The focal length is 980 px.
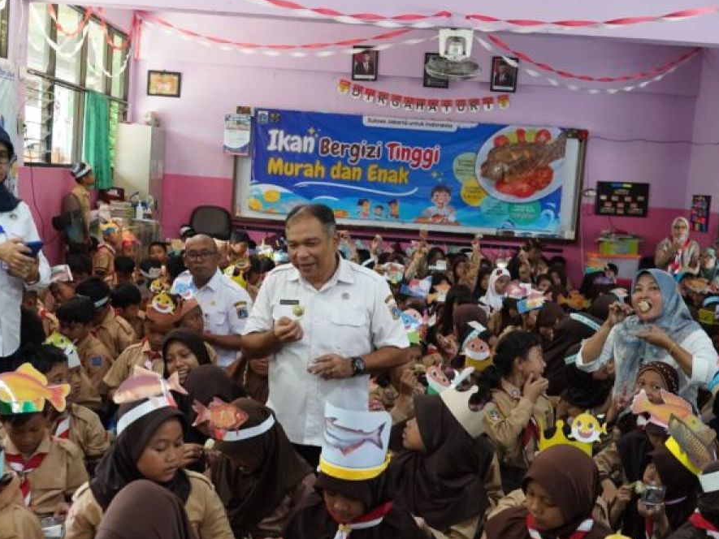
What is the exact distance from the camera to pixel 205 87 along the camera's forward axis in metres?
13.3

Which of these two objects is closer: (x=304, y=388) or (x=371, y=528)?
(x=371, y=528)

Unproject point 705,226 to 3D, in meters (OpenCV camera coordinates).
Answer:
(4.37, -0.54, 12.55)

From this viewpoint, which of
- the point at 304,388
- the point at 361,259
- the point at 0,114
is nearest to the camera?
the point at 304,388

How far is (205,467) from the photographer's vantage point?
346 centimetres

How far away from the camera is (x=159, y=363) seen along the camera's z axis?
429cm

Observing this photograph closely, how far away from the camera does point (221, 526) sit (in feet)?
9.07

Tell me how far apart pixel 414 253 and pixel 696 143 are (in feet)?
16.6

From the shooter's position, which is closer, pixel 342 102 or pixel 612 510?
pixel 612 510

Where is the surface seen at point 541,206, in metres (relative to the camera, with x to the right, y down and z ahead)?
(2.44, -0.84, 13.28)

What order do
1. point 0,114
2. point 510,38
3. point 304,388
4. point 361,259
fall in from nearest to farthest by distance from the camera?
1. point 304,388
2. point 0,114
3. point 361,259
4. point 510,38

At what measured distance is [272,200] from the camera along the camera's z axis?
43.7 feet

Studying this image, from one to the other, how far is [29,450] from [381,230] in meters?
10.2

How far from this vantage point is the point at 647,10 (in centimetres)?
813

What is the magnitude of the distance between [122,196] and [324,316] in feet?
28.4

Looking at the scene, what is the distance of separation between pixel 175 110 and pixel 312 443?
419 inches

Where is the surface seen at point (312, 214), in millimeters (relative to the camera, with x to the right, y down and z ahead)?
(-155, -180, 3222)

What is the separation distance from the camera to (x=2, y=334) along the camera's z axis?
3.69 m

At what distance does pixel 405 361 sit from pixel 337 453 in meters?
0.75

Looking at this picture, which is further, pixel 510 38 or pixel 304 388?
pixel 510 38

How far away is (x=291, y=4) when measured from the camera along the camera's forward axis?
793 cm

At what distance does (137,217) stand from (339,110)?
3352 mm

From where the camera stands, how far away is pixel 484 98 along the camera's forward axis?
43.8 ft
